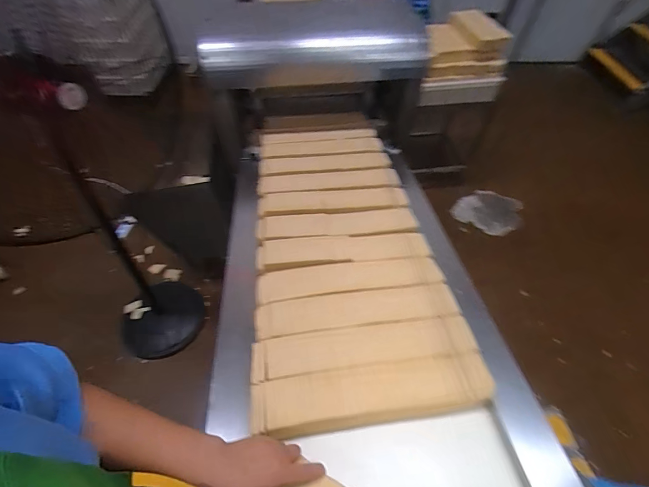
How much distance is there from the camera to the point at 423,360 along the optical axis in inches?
22.87

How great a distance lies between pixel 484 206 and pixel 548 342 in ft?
2.757

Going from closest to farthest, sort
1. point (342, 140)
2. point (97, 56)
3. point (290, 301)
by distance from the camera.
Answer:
point (290, 301) → point (342, 140) → point (97, 56)

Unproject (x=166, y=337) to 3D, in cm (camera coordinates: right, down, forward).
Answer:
(-76.0, 45.3, 160.7)

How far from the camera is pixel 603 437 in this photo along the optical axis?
1531 mm

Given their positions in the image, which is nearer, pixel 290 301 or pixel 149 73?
pixel 290 301

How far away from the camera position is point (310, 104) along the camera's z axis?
4.359 feet

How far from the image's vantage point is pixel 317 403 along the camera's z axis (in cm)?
53.2

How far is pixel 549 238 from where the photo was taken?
176.8cm

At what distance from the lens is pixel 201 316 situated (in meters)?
1.655

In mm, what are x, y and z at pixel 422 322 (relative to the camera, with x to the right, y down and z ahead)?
(185, 149, 635)

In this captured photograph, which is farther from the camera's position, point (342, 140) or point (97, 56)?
point (97, 56)

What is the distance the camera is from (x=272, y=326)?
2.062 feet

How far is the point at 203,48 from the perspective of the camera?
96.3 centimetres

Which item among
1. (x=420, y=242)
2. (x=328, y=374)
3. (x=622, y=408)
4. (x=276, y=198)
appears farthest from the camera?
(x=622, y=408)

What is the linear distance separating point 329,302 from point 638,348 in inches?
67.44

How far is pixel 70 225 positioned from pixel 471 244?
2047 mm

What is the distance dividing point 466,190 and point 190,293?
73.64 inches

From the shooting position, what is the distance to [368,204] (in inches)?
34.89

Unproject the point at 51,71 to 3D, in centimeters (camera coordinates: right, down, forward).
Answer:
(-64.4, -40.5, 78.6)

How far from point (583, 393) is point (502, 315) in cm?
47.7

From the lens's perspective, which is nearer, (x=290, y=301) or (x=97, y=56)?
(x=290, y=301)

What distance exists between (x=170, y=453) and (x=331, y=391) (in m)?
0.252
